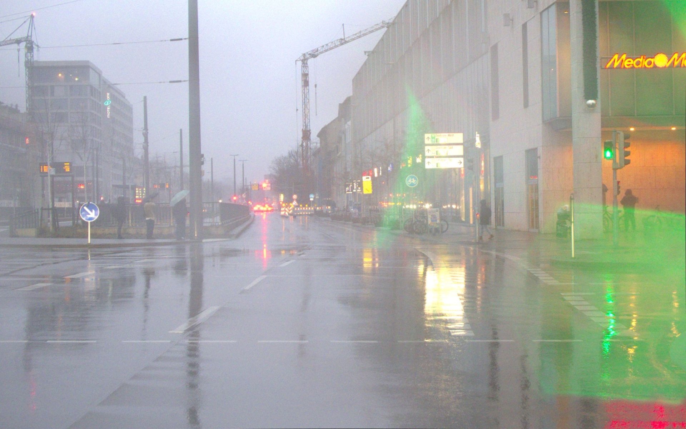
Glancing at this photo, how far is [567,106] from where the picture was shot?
47.9 metres

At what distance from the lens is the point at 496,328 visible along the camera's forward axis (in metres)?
55.9

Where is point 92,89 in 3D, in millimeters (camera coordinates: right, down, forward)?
(-7837, -3790, 38673)

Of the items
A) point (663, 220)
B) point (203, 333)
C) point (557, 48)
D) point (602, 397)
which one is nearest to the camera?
point (203, 333)

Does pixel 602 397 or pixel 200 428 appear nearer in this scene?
pixel 200 428

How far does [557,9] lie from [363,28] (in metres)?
10.1

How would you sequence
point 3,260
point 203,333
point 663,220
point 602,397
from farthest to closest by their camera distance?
point 663,220 → point 602,397 → point 3,260 → point 203,333

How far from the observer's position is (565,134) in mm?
50407

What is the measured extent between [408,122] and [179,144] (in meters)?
19.1

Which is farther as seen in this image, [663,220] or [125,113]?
[663,220]

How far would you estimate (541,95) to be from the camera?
172ft

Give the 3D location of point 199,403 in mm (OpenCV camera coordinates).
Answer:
(-1022, 1389, 8842)

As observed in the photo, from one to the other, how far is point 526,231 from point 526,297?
9.74 feet

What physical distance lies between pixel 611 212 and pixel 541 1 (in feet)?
35.1

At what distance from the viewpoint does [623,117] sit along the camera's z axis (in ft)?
158

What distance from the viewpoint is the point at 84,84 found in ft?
127

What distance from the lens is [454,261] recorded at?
185 ft

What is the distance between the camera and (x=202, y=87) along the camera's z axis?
1781 inches

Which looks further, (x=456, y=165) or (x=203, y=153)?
(x=456, y=165)

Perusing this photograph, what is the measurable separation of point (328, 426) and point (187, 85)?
104 ft

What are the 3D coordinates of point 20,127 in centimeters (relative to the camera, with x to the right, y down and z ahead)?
(-998, -257, 3819)

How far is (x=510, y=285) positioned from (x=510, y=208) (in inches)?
137

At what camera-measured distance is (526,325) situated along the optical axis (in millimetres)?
55723
